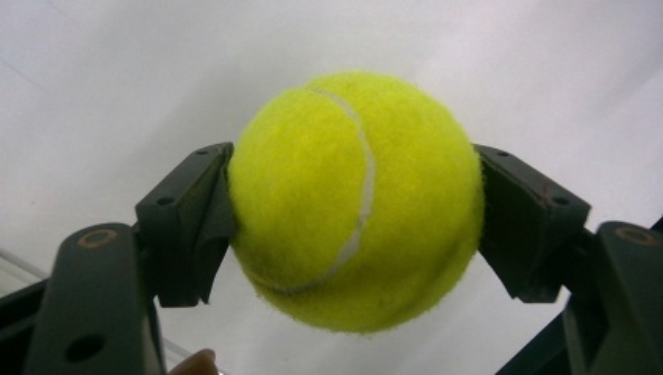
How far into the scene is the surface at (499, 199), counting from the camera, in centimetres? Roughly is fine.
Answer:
9
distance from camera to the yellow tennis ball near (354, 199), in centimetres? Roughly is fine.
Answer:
7
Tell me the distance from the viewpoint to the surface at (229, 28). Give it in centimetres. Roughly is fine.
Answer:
14
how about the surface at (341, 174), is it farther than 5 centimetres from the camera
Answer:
Yes
